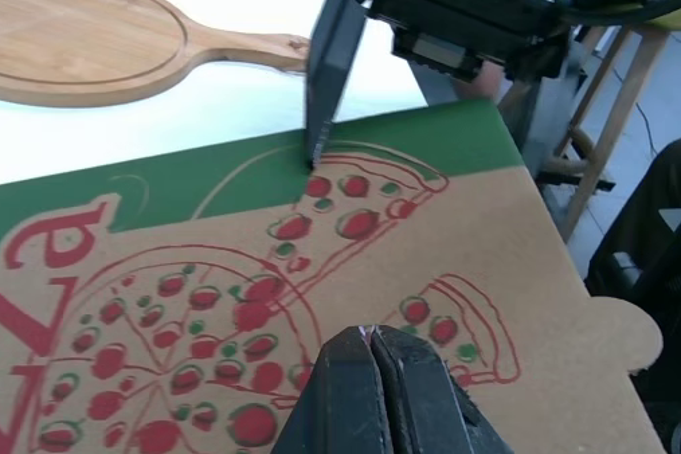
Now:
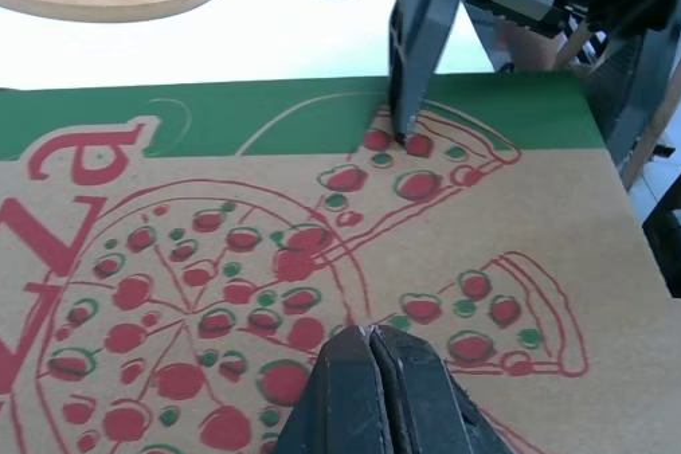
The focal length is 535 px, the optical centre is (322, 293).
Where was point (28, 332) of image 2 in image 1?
[18, 412]
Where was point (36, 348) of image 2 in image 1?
[27, 426]
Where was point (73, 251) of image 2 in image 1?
[52, 331]
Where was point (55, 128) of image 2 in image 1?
[26, 217]
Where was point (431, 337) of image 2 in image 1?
hidden
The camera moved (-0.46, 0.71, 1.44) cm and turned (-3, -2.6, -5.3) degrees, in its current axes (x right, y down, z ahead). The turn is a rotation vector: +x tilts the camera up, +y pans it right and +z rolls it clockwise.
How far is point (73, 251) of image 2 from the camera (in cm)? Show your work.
Same point in image 1: (52, 331)
Lens distortion: small
Without the rotation = (52, 331) rotated by (3, 2.6, 5.3) degrees = (81, 279)
Parallax in y = 279 - 251 = 28 px
Pixels from centre = 279 - 293 = -14 px
Depth = (focal length * move down - pixels from centre * move ahead) / parallax = (535 * 0.71 - (-14) * 1.44) / 28 = (379.85 - (-20.16)) / 28 = 400.01 / 28 = 14.3 cm
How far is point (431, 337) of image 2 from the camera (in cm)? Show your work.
Same point in image 1: hidden, so can't triangulate
Depth by eye ≈ 10.8 cm
